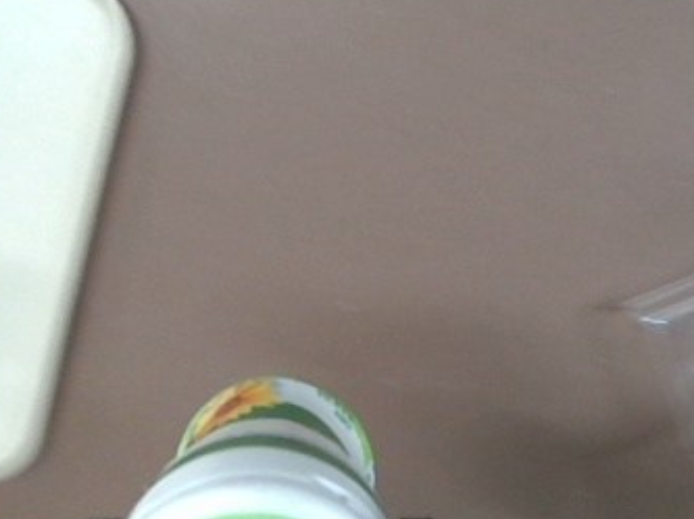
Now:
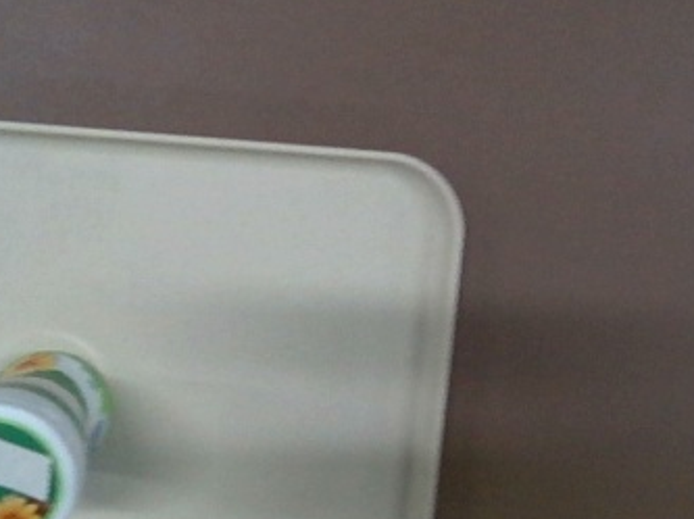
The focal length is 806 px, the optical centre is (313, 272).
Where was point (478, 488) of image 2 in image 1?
[123, 301]
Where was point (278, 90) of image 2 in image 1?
out of view
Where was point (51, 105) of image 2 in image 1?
out of view
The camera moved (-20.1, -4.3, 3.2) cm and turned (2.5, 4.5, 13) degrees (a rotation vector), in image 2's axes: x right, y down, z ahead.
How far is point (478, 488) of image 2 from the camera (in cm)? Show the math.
Same point in image 1: (123, 301)
Lens distortion: small
With the camera's turn undone = (123, 301) rotated by (-2.5, -4.5, -13) degrees = (70, 387)
Disparity in x = 70 - 478 = -408 px
Pixels from centre = 70 - 313 = -243 px
Depth = (focal length · move right - pixels from centre · move ahead) / disparity = (806 · (-20.1) - (-243) · 3.2) / (-408) = (-16200.6 - (-777.6)) / (-408) = -15423 / (-408) = 37.8 cm
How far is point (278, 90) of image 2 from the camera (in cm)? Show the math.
Same point in image 1: out of view, so can't triangulate
Depth by eye ≈ 34.3 cm
